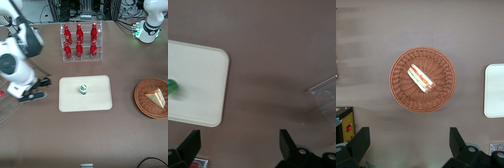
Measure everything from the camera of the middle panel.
Wrist image vertical direction from the tool axis for the tray seen at (202,70)	up
axial distance tip to the tray seen at (202,70) (millimetres)	283
the tray seen at (202,70) side-to-side offset from the jaws (millimetres; count right as positive)	-141
